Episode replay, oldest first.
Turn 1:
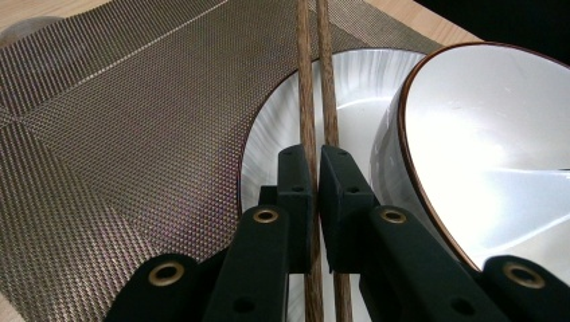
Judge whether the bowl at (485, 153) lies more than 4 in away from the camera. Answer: yes
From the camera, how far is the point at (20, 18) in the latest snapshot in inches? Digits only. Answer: 7.4
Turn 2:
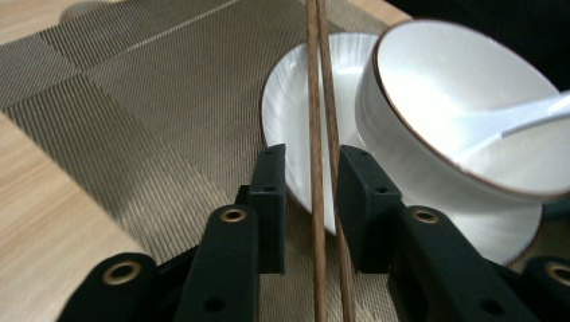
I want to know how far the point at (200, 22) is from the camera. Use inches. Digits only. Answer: 9.7
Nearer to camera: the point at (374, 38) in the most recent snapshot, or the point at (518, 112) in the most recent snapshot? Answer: point at (518, 112) in the most recent snapshot
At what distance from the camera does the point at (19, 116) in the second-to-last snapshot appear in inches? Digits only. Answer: 6.1
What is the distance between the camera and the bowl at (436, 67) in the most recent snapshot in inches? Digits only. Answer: 7.2
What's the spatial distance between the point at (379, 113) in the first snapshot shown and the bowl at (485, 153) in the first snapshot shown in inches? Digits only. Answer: 2.5
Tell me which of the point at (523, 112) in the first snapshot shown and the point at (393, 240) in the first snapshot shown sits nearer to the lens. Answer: point at (393, 240) in the first snapshot shown
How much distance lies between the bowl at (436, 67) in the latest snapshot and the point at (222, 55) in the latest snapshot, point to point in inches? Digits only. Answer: 6.1
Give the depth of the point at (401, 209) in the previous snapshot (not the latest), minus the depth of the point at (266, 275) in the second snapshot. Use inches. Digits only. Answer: -3.0
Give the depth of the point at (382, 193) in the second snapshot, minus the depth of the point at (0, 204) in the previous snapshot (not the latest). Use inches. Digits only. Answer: -2.4
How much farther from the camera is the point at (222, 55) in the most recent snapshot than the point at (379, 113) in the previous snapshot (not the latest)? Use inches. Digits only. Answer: 1.9
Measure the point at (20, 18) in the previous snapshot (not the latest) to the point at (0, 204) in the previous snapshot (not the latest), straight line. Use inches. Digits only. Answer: 5.2
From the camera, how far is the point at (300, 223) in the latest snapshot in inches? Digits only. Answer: 6.7
